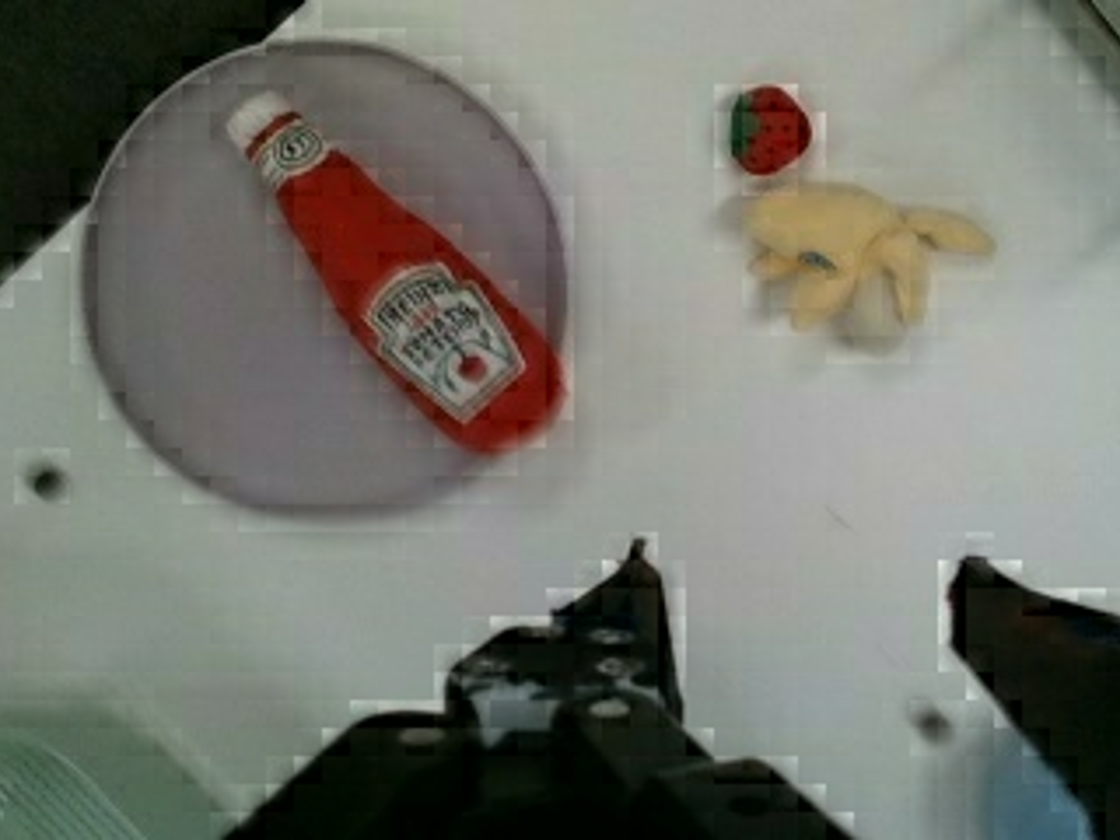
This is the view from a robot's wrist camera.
**Question:** To centre the round mauve-grey plate located at (x=176, y=383) by extending the frame, which side should I extend, left or right?
**Answer:** Left.

**Question:** Trading the positions of the small strawberry located at (x=768, y=127) and the red ketchup located at (x=397, y=313), which of them, the small strawberry located at (x=768, y=127) or the red ketchup located at (x=397, y=313), moves to the left?
**Answer:** The small strawberry.

**Question:** If the pale yellow banana located at (x=852, y=264) rolls and bumps the red ketchup located at (x=397, y=313), does the red ketchup located at (x=397, y=313) get pushed right or left as the camera sees it?
**Answer:** Left.

